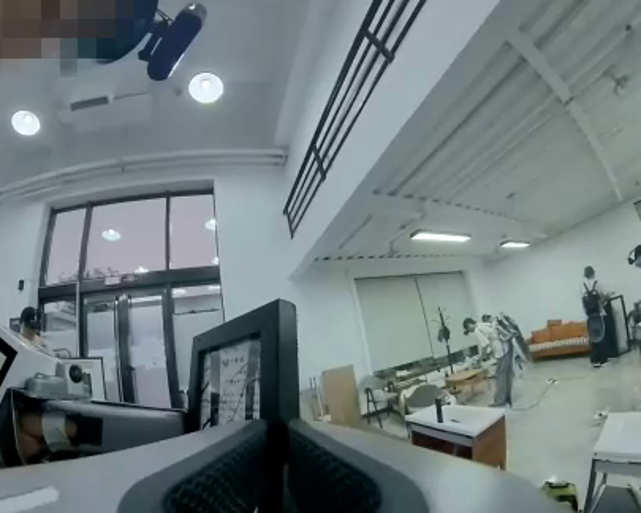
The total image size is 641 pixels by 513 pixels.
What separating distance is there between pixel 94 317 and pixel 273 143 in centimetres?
460.8

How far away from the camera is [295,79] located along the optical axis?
333.8 centimetres

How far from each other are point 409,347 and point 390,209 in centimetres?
312.7

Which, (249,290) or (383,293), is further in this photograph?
(383,293)

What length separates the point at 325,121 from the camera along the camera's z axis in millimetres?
2821

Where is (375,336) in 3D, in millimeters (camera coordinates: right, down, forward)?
(1075, 1474, 4361)

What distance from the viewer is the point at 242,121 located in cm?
433.2

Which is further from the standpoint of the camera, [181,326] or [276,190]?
[276,190]

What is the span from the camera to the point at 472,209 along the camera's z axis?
11.250 ft

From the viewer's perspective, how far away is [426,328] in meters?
4.926

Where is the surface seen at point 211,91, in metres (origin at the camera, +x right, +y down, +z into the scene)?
(-1.521, -2.569, 3.125)

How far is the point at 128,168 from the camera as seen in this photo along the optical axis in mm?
3511

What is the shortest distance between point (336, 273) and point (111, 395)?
4.400 meters

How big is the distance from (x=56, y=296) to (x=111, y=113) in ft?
10.758

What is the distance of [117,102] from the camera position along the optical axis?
2.736 m

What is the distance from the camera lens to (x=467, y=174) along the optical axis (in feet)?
8.557

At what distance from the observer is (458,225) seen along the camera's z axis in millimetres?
3891

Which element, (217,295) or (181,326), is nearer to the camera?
(181,326)

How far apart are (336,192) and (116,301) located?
3.788 metres

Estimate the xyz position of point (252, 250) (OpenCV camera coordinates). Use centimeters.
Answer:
(-115.6, -11.3, 401.4)

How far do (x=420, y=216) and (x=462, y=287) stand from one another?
3.875 m
